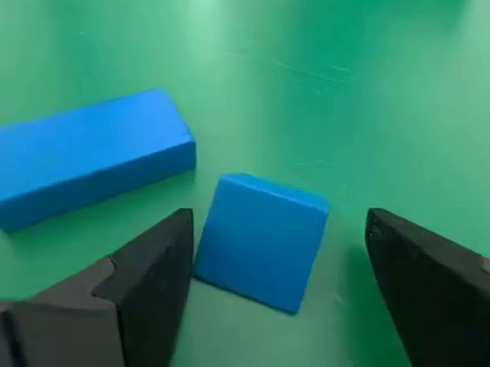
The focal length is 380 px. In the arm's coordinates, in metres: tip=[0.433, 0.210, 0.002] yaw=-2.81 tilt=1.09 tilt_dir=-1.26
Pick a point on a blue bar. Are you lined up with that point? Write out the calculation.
Blue bar: at (83, 157)
Going straight down, the gripper lands at: (278, 221)
Error right in the image ≈ -0.056 m
Error up in the image ≈ 0.011 m
Image right, in the arm's axes = (cos(yaw), sin(yaw)) = (cos(-2.81), sin(-2.81)) = (-0.946, -0.326)
Image up, in the arm's axes = (-sin(yaw), cos(yaw)) = (0.326, -0.946)
Move = error right * image right + error up * image up = -0.056 * (-0.946, -0.326) + 0.011 * (0.326, -0.946) = (0.057, 0.008) m
New position = tip + move = (0.433, 0.210) + (0.057, 0.008) = (0.490, 0.218) m
Distance to move = sqrt(0.057^2 + 0.008^2) = 0.058 m
Lined up (within 0.02 m)? 0.058 >= 0.02, so no
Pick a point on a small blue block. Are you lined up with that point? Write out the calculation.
Small blue block: at (262, 237)
Going straight down, the gripper lands at: (278, 221)
Error right in the image ≈ -0.005 m
Error up in the image ≈ -0.008 m
Image right, in the arm's axes = (cos(yaw), sin(yaw)) = (cos(-2.81), sin(-2.81)) = (-0.946, -0.326)
Image up, in the arm's axes = (-sin(yaw), cos(yaw)) = (0.326, -0.946)
Move = error right * image right + error up * image up = -0.005 * (-0.946, -0.326) + (-0.008) * (0.326, -0.946) = (0.002, 0.009) m
New position = tip + move = (0.433, 0.210) + (0.002, 0.009) = (0.435, 0.219) m
Distance to move = sqrt(0.002^2 + 0.009^2) = 0.009 m
Lined up (within 0.02 m)? 0.009 < 0.02, so yes
